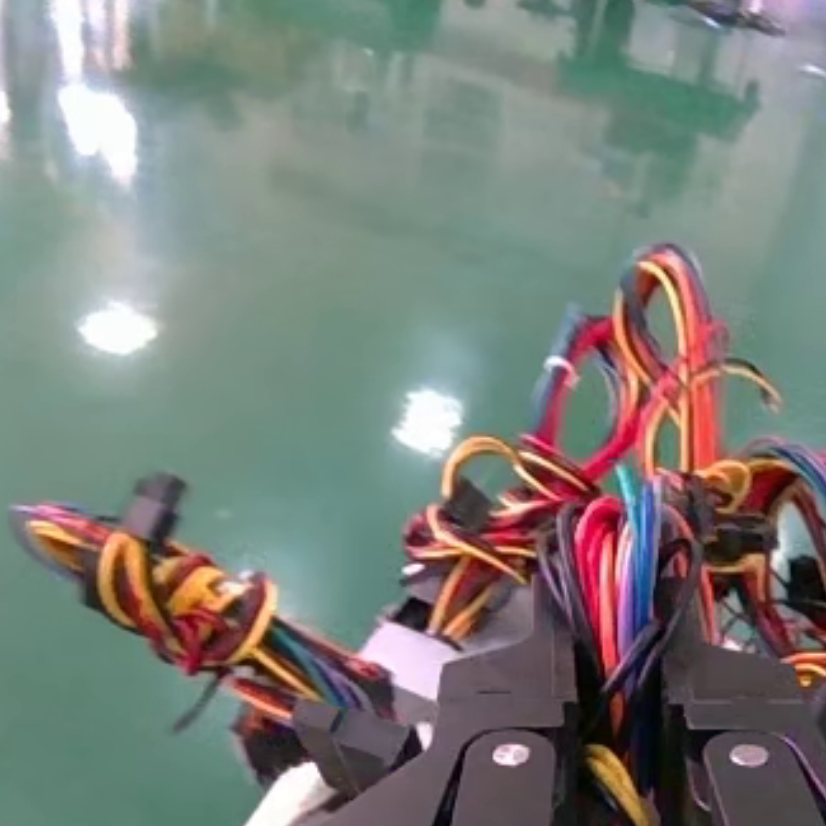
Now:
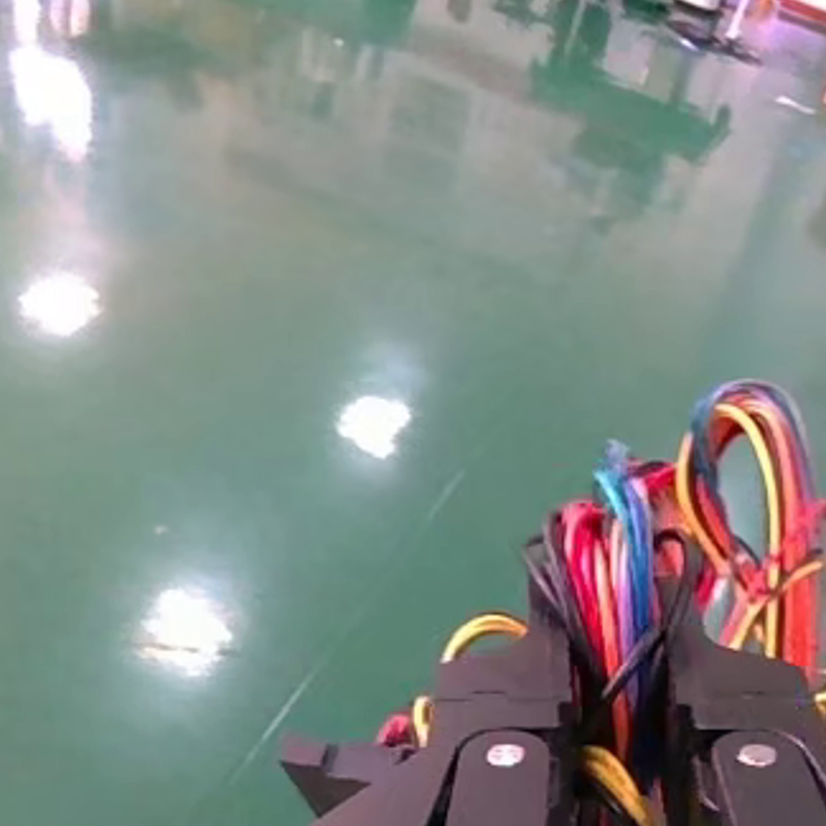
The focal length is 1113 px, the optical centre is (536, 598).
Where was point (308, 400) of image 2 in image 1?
[364, 401]
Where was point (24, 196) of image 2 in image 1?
[81, 225]
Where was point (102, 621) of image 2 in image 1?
hidden
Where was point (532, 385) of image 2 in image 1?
hidden
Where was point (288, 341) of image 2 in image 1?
[343, 337]
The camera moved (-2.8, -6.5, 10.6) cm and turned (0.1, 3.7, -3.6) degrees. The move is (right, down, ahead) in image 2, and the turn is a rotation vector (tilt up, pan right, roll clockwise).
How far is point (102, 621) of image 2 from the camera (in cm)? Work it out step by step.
Same point in image 1: hidden, so can't triangulate
Depth by eye ≈ 148.7 cm
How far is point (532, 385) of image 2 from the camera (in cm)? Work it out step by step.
Same point in image 1: hidden, so can't triangulate
Depth by eye ≈ 217.4 cm
